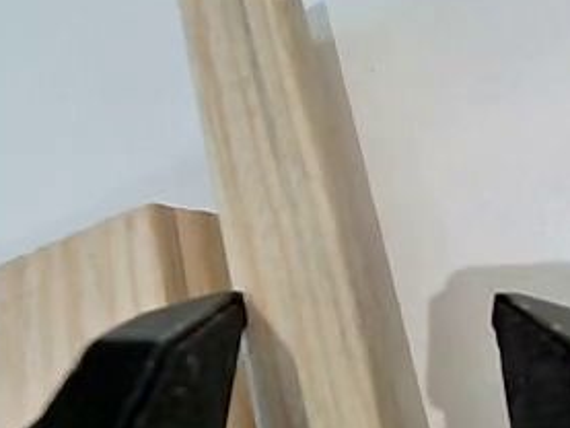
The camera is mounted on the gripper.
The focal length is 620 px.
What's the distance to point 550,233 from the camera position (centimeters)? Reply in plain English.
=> Maybe 10.6 centimetres.
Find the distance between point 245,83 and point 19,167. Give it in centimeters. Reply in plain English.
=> Somewhere around 9.6 centimetres.
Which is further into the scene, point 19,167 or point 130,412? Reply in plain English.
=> Point 19,167.
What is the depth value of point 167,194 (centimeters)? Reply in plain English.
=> Approximately 15.5 centimetres.
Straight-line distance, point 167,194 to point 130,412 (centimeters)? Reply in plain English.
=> Around 9.3 centimetres.
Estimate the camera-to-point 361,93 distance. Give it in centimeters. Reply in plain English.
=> The camera is 13.3 centimetres from point 361,93.
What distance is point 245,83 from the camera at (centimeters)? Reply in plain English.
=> About 11.5 centimetres from the camera.
